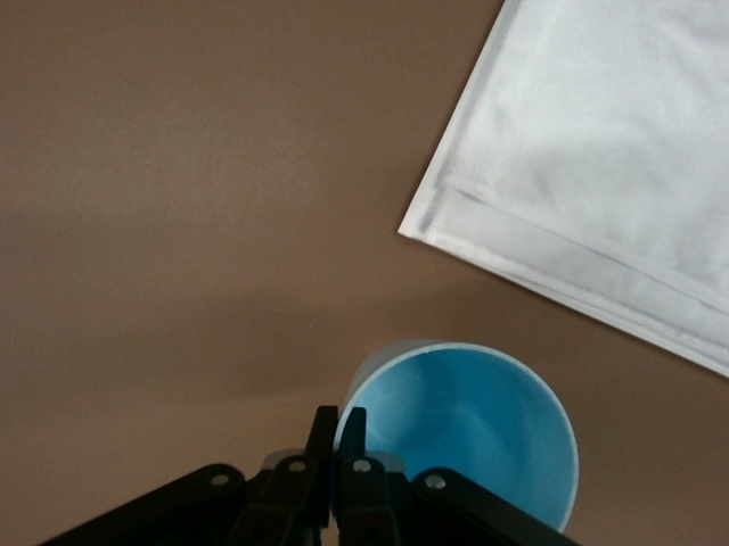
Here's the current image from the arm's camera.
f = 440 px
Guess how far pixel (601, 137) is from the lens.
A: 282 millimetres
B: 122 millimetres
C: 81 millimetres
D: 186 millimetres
A: 282 millimetres
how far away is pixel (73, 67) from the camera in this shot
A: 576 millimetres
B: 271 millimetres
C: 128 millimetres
B: 271 millimetres
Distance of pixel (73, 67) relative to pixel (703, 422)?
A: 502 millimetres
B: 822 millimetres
A: 502 millimetres
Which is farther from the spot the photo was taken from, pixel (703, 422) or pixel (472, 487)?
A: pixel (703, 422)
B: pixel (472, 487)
A: pixel (703, 422)
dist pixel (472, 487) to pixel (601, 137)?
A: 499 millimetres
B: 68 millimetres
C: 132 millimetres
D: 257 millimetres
D: 257 millimetres
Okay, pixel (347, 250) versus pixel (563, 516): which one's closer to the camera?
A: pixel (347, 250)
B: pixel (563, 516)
B: pixel (563, 516)
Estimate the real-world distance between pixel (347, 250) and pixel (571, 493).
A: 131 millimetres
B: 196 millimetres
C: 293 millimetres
B: 196 millimetres
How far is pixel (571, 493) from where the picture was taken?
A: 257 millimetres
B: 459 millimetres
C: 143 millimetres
C: 143 millimetres
